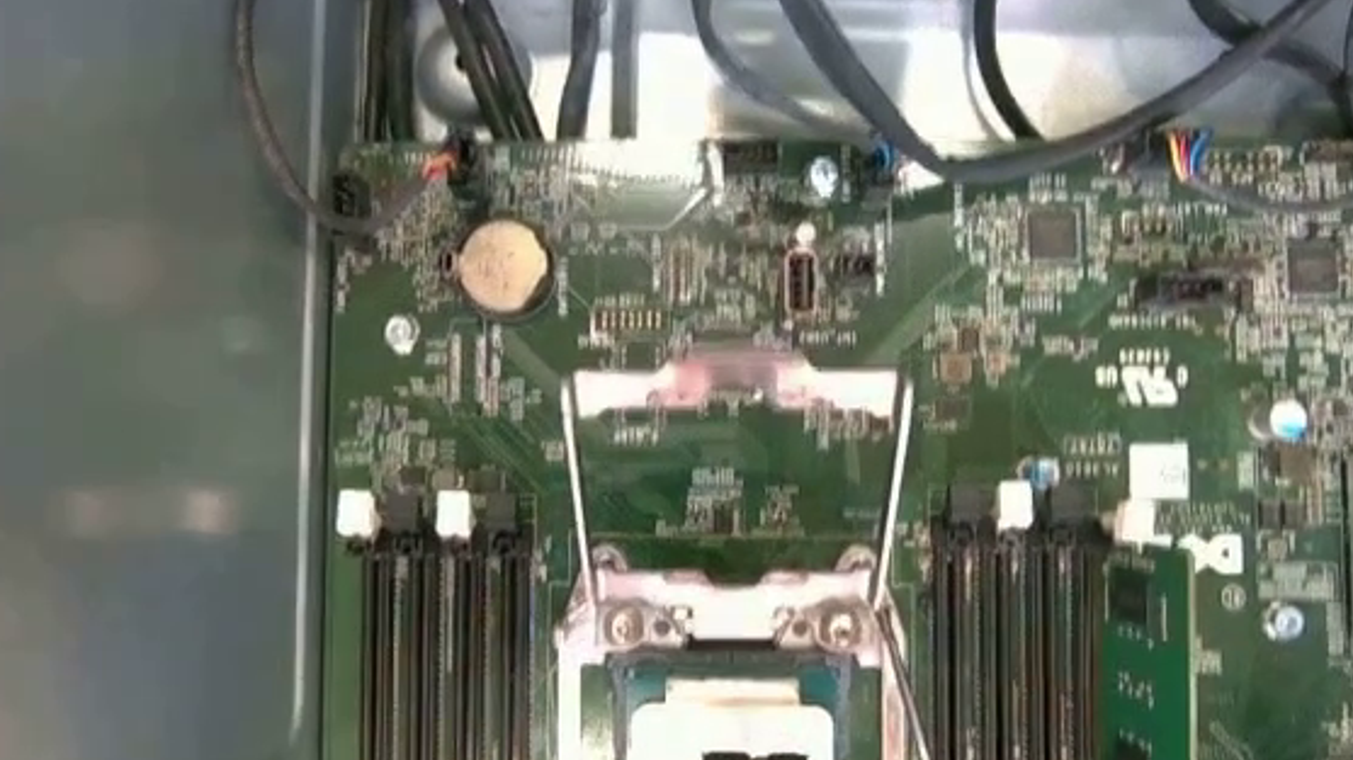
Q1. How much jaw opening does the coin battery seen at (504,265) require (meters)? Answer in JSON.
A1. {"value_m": 0.023}

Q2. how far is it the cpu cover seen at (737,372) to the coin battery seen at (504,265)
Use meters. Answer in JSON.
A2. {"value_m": 0.056}

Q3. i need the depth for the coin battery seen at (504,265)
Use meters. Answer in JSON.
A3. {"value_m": 0.211}

